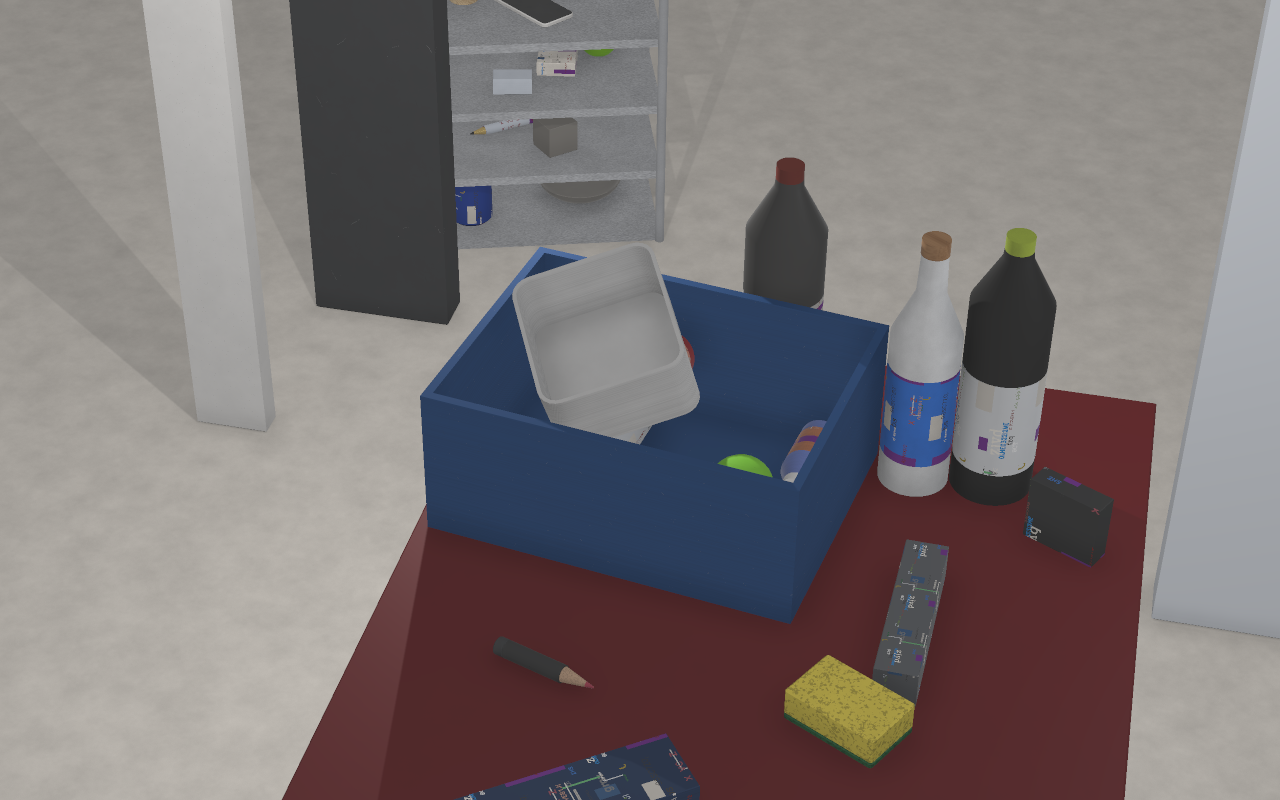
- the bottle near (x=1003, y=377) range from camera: 2.3 m
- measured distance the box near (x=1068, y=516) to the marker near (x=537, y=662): 0.6 m
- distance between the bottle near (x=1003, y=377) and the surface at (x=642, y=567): 0.4 m
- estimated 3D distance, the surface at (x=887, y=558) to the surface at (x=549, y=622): 0.4 m
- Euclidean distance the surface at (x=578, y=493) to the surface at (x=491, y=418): 0.1 m
